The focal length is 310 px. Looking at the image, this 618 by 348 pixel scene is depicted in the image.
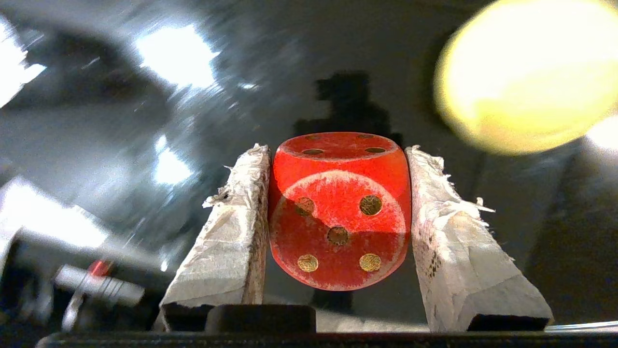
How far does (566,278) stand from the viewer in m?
0.181

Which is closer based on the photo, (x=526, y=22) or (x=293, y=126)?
(x=526, y=22)

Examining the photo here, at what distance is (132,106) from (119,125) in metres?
0.015

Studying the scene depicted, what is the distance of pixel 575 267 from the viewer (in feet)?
0.586

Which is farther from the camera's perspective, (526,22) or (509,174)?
(509,174)

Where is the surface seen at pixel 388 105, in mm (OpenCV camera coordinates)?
(42, -38, 168)

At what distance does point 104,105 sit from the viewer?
187mm

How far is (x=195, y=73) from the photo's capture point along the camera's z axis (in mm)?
177

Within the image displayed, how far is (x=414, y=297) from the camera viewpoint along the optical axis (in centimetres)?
19.4

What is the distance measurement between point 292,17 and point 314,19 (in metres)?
0.011

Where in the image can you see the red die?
[341,212]

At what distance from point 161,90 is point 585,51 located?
0.196 metres

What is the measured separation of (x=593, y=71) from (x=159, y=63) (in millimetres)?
199

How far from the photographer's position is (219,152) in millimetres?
187

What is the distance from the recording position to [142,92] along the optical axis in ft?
0.601

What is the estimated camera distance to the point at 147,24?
173 mm

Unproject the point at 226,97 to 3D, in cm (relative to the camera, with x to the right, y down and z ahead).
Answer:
(-4.8, -4.5, 17.8)

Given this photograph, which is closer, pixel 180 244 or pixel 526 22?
pixel 526 22
